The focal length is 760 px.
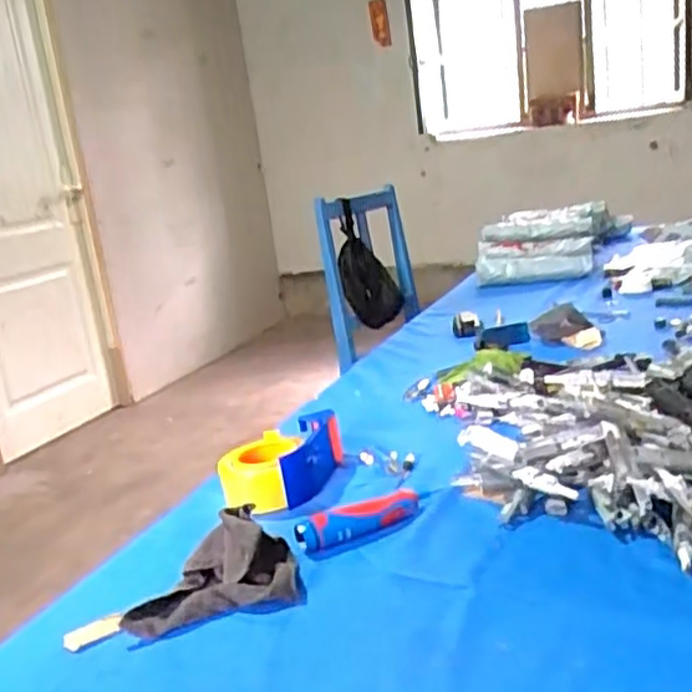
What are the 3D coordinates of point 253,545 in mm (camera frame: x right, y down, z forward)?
(-82, 176, 670)

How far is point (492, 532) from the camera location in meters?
0.704

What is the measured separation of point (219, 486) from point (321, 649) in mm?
294

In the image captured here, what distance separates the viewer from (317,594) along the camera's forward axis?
64.7 centimetres

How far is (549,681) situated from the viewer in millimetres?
509

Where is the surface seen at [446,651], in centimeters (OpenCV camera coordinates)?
(7.3, 22.1, 54.9)

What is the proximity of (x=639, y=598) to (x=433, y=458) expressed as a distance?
333mm

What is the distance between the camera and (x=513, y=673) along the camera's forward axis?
1.708ft

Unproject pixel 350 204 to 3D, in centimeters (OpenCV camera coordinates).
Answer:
(1.2, -37.5, 202.1)

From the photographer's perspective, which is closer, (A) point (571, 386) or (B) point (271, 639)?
(B) point (271, 639)

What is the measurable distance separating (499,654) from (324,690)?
0.418 ft

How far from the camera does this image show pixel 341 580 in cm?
66.4

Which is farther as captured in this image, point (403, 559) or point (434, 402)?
point (434, 402)

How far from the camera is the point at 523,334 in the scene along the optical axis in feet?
4.102

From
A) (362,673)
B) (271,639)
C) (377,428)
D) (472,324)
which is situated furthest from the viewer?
(472,324)

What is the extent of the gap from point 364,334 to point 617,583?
1.599 metres

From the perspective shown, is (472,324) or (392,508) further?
(472,324)

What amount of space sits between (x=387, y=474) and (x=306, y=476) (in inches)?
5.54

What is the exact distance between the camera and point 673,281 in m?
1.509

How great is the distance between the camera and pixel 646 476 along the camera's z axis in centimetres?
64.8

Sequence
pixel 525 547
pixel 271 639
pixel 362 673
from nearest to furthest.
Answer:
pixel 362 673 < pixel 271 639 < pixel 525 547

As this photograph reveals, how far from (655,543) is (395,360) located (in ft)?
2.320

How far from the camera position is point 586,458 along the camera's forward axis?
0.738 meters
